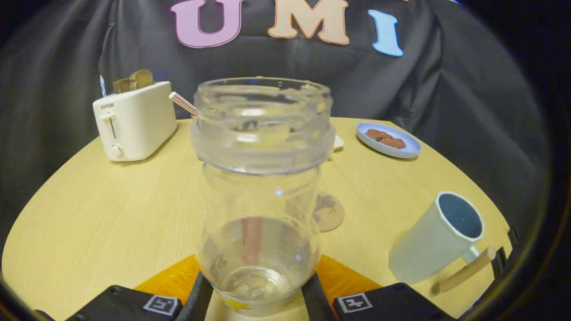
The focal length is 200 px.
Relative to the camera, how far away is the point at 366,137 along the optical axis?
48.4 cm

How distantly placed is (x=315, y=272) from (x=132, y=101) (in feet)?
1.255

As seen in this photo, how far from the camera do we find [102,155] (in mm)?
356

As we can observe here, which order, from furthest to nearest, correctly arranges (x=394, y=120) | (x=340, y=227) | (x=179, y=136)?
(x=394, y=120), (x=179, y=136), (x=340, y=227)

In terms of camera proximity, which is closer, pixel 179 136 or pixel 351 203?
pixel 351 203

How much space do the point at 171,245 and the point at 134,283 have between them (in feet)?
0.241

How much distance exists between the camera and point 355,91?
79.3 cm

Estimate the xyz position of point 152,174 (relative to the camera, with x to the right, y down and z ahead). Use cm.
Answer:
(-23.7, 2.6, 30.0)

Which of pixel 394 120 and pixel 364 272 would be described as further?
pixel 394 120

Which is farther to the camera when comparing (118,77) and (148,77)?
(118,77)

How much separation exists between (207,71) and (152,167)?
0.523 metres

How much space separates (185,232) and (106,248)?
11.6 cm

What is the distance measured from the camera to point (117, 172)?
294 mm

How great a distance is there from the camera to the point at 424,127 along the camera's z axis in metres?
0.954

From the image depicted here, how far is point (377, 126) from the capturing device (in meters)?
0.604

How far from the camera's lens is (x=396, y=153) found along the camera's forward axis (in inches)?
17.37

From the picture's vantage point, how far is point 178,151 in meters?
0.384

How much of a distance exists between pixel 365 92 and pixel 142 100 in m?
0.839

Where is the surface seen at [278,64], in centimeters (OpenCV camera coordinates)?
(-1.7, -42.7, 68.7)

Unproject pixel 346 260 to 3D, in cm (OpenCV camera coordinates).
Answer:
(7.5, 13.0, 19.7)

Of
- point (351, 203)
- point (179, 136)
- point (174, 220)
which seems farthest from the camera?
point (179, 136)

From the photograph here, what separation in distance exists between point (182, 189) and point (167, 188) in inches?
1.02

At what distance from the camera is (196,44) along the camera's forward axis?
576mm
